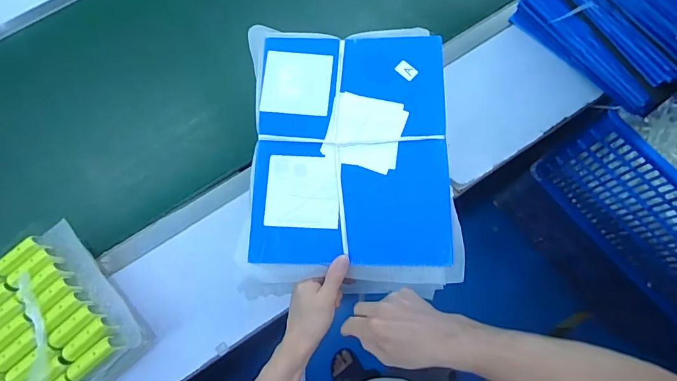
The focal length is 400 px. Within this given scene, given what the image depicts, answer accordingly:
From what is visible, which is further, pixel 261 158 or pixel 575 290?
pixel 575 290

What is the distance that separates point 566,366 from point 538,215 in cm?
107.5

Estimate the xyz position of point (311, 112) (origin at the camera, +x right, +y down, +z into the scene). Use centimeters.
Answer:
(-4.0, -11.5, 57.7)

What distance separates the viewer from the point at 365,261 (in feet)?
1.749

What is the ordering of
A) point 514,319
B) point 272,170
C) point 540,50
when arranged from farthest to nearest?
point 514,319, point 540,50, point 272,170

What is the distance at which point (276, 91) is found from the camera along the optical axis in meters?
0.585

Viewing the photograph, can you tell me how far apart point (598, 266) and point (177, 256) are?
48.40 inches

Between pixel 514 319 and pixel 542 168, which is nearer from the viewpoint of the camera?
pixel 542 168

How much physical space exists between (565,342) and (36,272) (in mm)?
800

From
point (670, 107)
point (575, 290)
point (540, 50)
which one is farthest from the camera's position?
point (575, 290)

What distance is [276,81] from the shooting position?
0.589 m

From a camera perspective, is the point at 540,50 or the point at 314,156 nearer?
the point at 314,156

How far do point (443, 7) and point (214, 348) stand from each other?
0.897m

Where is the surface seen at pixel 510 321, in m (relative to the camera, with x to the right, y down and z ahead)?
(0.703, 0.532, 1.620)

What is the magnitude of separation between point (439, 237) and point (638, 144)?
0.596 m

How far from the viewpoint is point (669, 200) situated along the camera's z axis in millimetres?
850

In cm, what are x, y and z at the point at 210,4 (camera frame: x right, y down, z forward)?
(-32.0, -46.6, 98.2)

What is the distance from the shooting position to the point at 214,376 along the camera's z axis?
3.681 feet

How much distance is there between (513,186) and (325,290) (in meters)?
1.118

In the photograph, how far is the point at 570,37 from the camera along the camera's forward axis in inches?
31.09

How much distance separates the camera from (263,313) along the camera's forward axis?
77.0 centimetres

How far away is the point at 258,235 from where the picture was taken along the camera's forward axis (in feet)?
1.755

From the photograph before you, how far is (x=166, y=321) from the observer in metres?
0.785
